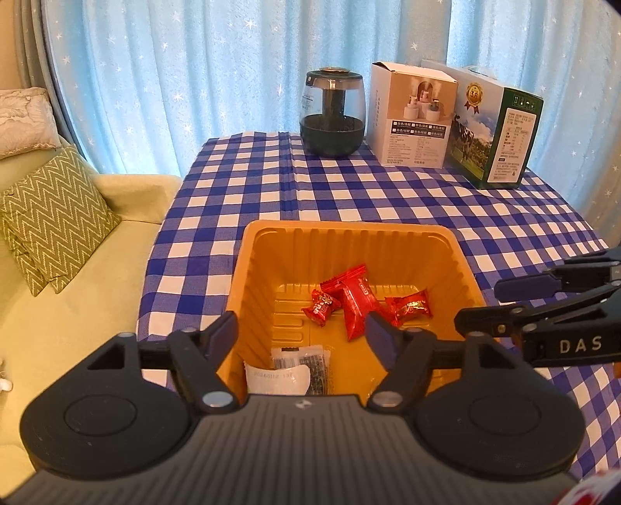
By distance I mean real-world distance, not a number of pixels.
Prompt: Length of the straight line joining the spot at column 98, row 56 and the spot at column 122, row 225?
Response: 640 mm.

Prompt: Not the pixel distance, the real one: how far is the spot at column 290, row 324 from the spot at column 172, row 96?
Response: 827 mm.

Prompt: Estimate the true distance between the spot at column 353, row 286 and the spot at column 387, row 96.
Response: 350 mm.

Prompt: How big is the depth gap between the spot at column 395, row 104 and the spot at column 290, row 324?
Response: 168 mm.

Prompt: How far into the scene is the spot at column 98, row 56, counting from the camera?
Response: 646 mm.

